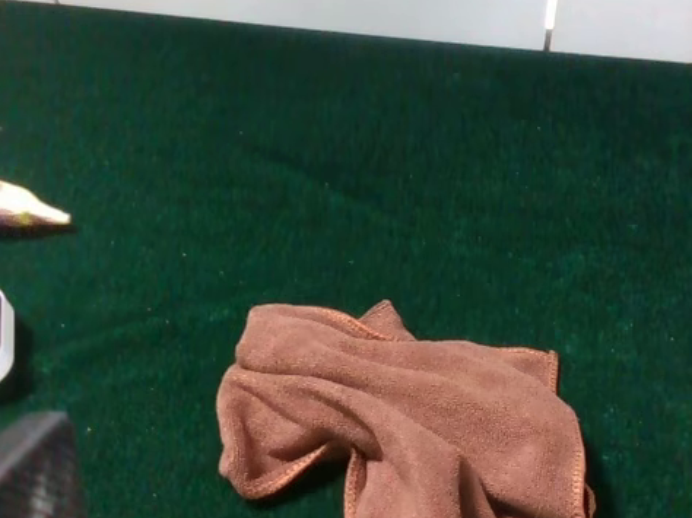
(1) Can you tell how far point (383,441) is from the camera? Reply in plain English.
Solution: About 15.9 inches from the camera.
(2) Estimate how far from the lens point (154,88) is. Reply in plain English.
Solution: 26.2 inches, roughly.
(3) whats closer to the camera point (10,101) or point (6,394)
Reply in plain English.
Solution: Point (6,394) sits closer.
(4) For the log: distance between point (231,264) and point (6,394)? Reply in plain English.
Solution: Looks like 5.5 inches.
